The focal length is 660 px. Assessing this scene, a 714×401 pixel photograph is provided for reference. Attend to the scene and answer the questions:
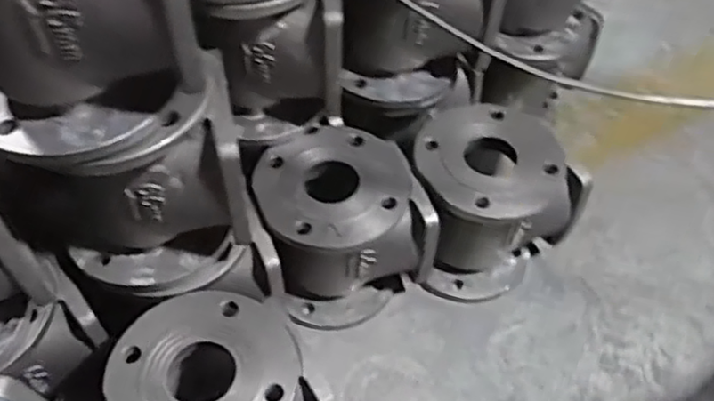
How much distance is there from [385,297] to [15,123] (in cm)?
53.4

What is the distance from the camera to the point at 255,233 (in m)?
0.731

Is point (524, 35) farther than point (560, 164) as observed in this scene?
Yes

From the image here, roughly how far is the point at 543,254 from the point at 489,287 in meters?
0.114

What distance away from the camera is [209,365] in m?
0.696

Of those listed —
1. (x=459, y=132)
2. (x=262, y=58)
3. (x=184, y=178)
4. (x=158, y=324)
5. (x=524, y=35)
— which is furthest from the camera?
(x=524, y=35)

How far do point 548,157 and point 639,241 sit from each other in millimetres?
297

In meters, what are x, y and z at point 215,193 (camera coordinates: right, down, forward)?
(-0.127, -0.006, 0.592)

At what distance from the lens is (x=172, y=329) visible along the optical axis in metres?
0.654

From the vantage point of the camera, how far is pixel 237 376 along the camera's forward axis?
24.55 inches

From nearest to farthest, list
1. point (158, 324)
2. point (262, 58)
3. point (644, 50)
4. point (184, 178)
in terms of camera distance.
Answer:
1. point (184, 178)
2. point (158, 324)
3. point (262, 58)
4. point (644, 50)

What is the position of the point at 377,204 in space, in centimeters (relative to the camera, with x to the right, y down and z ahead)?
(2.3, 0.6, 75.3)

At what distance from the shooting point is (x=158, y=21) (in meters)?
0.454

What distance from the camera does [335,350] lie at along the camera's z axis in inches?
33.84

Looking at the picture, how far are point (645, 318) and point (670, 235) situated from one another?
0.149 m

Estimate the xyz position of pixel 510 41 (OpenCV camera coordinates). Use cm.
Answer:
(20.6, -21.3, 90.6)

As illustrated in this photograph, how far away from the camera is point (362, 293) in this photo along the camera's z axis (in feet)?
2.970

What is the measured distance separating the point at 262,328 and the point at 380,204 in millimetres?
198

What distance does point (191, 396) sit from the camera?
2.262 ft

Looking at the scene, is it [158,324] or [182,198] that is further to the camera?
[158,324]

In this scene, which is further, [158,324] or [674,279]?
[674,279]

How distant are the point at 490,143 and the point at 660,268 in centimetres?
34.1

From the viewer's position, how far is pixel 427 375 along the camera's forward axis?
2.771 feet
